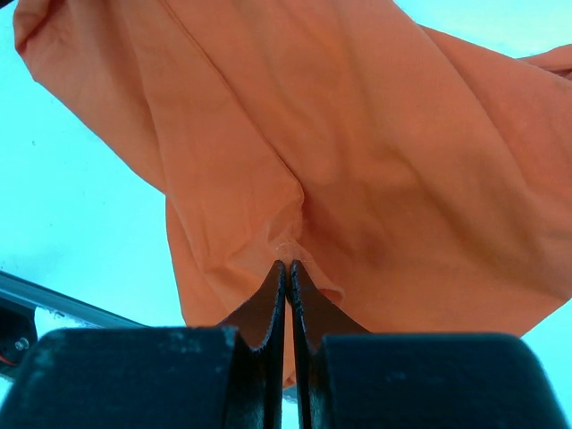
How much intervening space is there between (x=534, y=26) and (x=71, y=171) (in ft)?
1.125

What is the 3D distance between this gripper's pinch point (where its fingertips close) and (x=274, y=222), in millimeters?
51

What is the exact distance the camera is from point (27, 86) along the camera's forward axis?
0.300 meters

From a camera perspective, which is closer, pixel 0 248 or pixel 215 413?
pixel 215 413

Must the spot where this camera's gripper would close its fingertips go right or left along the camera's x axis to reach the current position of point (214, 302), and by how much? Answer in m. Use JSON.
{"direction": "left", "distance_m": 0.050}

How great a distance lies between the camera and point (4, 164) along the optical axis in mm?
333

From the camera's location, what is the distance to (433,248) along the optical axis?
0.196 m

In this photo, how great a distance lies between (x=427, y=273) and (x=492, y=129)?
0.086m

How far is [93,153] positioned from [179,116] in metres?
0.122

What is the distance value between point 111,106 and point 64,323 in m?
0.236

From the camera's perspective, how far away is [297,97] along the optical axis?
0.203 m

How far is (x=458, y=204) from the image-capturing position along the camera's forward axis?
0.174 meters

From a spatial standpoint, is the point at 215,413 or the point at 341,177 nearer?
the point at 215,413

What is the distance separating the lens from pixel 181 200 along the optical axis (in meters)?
0.213

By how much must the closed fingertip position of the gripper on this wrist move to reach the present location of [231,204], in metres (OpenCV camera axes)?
(-0.035, -0.027, 0.056)

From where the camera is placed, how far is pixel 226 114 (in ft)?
0.693

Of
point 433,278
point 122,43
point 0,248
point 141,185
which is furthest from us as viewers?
point 0,248

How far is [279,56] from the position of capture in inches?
7.82

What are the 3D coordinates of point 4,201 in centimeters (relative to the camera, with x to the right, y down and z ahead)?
(-28.7, -1.9, 34.6)

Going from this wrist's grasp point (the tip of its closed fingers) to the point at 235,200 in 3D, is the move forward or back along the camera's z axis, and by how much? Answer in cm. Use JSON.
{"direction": "forward", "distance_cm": 5.6}

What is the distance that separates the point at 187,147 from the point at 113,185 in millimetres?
116

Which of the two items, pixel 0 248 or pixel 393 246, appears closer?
pixel 393 246

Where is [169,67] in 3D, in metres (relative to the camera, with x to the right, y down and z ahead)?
(-0.077, -0.095, 0.218)

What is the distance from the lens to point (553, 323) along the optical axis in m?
0.196

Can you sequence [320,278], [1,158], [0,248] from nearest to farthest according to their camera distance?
[320,278] < [1,158] < [0,248]

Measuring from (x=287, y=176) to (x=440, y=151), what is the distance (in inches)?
3.30

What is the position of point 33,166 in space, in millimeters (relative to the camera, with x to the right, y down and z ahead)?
(-239, -49, 320)
